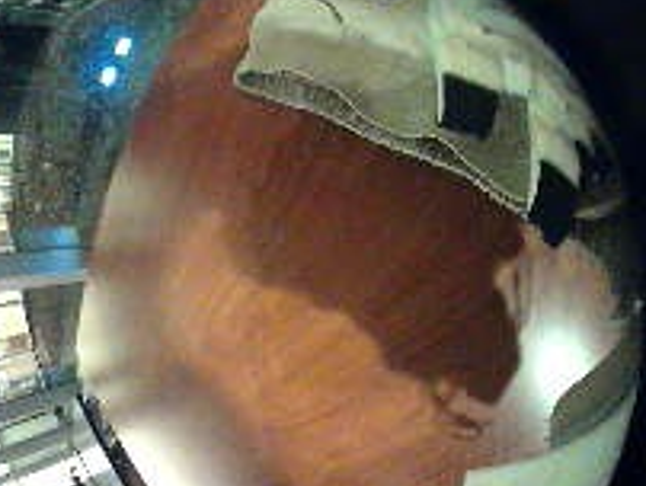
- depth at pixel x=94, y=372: 291 mm
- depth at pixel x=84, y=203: 489 mm
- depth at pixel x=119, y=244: 253 mm
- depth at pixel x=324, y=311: 165 mm
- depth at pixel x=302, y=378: 165 mm
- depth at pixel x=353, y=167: 167 mm
